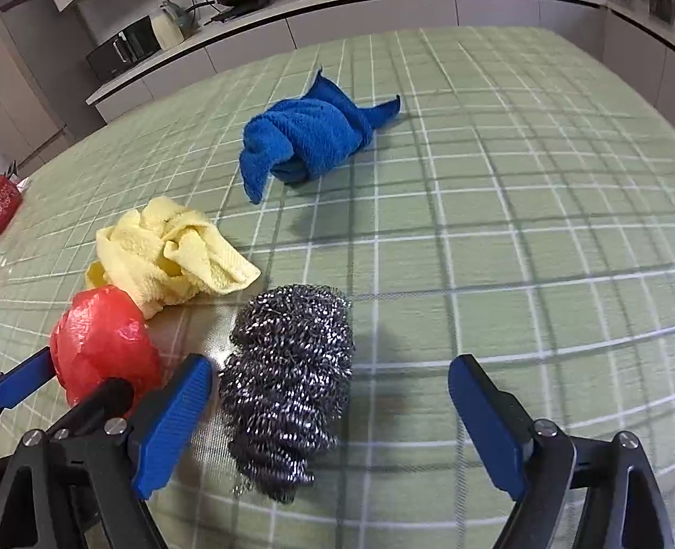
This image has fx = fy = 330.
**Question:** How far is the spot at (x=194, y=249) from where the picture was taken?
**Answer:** 6.3 inches.

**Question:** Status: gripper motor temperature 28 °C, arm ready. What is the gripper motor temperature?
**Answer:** The gripper motor temperature is 28 °C.

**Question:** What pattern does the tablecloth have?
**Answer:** It has a checked pattern of crossing light and dark lines.

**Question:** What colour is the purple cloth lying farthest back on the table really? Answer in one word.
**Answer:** Blue

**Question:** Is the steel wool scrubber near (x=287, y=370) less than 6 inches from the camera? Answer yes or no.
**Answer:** Yes.

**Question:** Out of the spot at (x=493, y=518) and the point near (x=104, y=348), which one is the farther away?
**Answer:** The point near (x=104, y=348).

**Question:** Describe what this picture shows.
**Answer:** A gripper reaches over a covered table holding a metal scouring pad, crumpled cloths and a shiny red object, with kitchen cabinets and a counter behind.

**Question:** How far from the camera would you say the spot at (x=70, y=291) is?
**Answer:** 8.7 inches.

